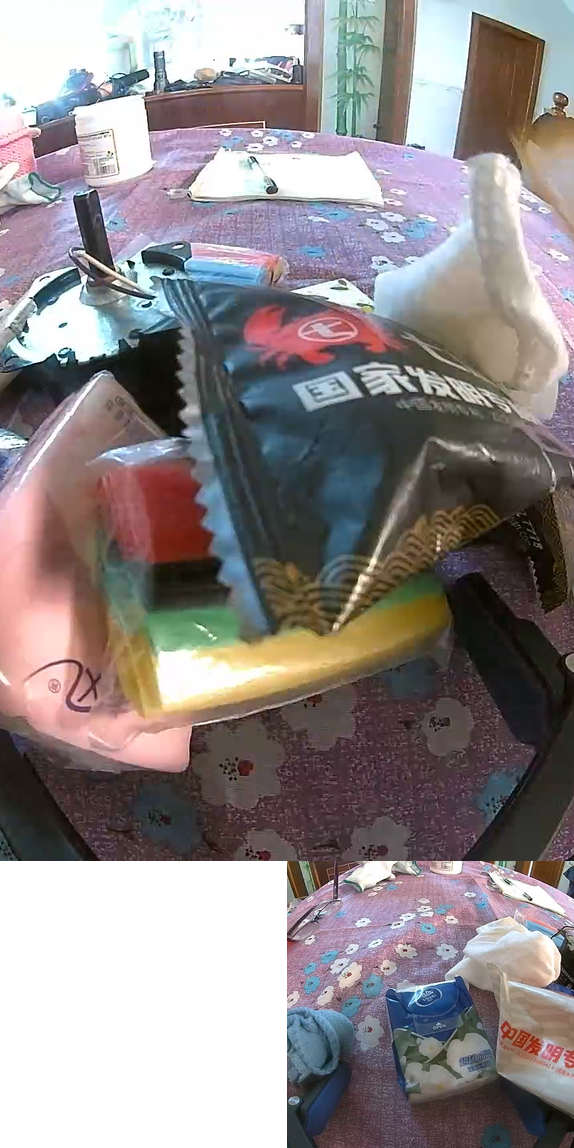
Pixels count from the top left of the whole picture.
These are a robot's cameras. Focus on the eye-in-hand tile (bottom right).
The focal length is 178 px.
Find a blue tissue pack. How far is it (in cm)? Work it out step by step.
Location: (440, 1041)
Endpoints: (394, 1047), (484, 1030)
Size in the image = sqrt((484 - 394)^2 + (1047 - 1030)^2) = 92 px
Real size: about 5.4 cm
Distance from the camera = focal length * real size / size in the image = 178 * 5.4 / 92 = 10.4 cm
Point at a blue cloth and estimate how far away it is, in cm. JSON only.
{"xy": [310, 1043], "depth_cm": 8.4}
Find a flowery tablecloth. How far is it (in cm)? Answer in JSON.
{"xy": [397, 936], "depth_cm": 18.6}
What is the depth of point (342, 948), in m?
0.179
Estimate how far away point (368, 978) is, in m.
0.152
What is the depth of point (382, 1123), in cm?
9.1
